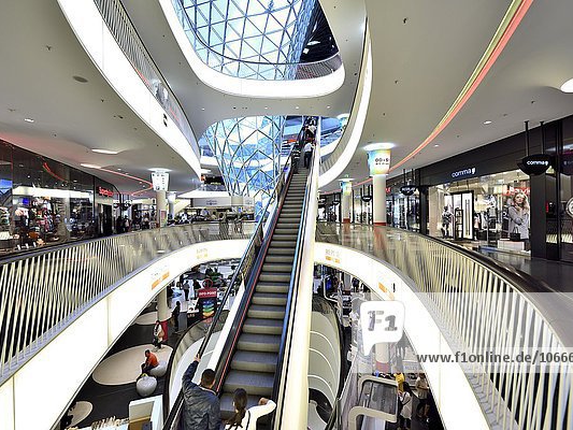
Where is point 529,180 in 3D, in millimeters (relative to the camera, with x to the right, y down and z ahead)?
(8019, -1152, 10536)

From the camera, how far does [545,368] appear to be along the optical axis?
2476 mm

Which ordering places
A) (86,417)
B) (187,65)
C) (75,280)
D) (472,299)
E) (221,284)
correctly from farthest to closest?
(221,284)
(187,65)
(86,417)
(75,280)
(472,299)

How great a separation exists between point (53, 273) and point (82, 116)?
4.15 metres

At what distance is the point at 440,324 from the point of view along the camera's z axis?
535 centimetres

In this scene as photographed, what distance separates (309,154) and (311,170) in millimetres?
4585

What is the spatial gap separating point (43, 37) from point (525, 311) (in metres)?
6.83

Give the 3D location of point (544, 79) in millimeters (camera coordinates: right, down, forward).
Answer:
(4918, -2592, 6086)

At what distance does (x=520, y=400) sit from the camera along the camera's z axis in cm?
288

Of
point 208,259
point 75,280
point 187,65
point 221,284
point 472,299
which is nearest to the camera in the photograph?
point 472,299

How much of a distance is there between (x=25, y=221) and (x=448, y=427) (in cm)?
1488

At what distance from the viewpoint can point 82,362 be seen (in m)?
5.87

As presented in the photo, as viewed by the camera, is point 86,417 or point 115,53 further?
point 86,417

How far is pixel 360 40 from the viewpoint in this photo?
12.4 meters

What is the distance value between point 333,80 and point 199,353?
50.8ft

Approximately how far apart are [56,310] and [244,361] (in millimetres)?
3355

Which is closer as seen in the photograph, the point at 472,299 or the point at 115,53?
the point at 472,299

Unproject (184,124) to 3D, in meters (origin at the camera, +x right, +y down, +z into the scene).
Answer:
(-4.63, -4.12, 14.47)

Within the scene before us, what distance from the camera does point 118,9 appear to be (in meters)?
6.98

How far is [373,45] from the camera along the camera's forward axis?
518cm

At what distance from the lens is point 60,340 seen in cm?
519

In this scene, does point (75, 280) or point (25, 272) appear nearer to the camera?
point (25, 272)

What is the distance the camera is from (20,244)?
38.6ft
